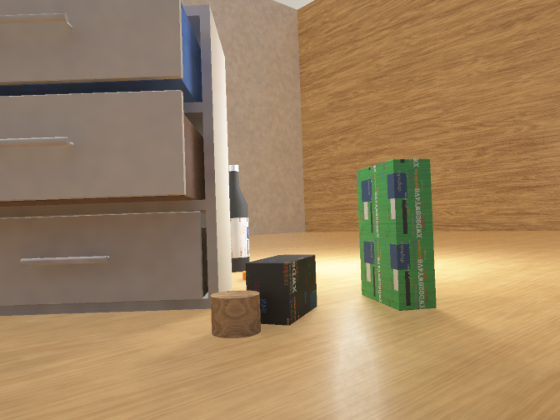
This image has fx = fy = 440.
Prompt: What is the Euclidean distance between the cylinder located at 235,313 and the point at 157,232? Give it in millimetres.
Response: 242

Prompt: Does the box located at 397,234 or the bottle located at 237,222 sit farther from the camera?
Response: bottle

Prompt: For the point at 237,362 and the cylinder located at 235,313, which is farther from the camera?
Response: cylinder located at 235,313

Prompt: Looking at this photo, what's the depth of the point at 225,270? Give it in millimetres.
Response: 827

